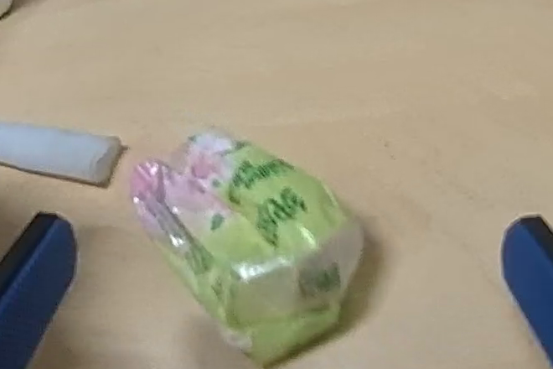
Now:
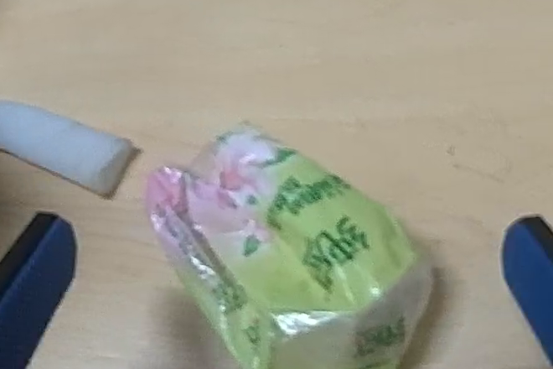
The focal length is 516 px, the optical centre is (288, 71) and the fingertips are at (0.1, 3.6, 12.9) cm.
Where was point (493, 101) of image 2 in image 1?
[425, 101]
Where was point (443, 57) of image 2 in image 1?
[382, 68]
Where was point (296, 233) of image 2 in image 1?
[249, 203]
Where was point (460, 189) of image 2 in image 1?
[394, 174]
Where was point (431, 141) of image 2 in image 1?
[369, 136]
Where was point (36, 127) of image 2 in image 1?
[31, 139]
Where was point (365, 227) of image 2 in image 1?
[304, 195]
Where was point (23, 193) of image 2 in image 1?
[23, 200]
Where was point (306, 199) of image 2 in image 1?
[257, 176]
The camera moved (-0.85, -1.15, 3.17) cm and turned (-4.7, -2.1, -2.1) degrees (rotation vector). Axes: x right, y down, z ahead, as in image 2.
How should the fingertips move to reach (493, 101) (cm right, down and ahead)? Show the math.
Same point in image 1: (425, 101)
Lens distortion: too large to triangulate
Depth: about 15.9 cm
Right of the camera: about 6.7 cm
Down from the camera: about 1.0 cm
From the fingertips = (right, down, depth) - fingertips = (6.7, 1.0, 15.9) - (0.1, 3.6, 12.9) = (6.6, -2.6, 3.0) cm
Would the fingertips close on that exact spot? no
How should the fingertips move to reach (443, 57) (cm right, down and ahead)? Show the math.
Same point in image 1: (382, 68)
Lens distortion: too large to triangulate
Depth: about 17.8 cm
Right of the camera: about 5.5 cm
Down from the camera: about -0.5 cm
From the fingertips = (right, down, depth) - fingertips = (5.5, -0.5, 17.8) - (0.1, 3.6, 12.9) = (5.4, -4.1, 4.9) cm
Would the fingertips close on that exact spot? no
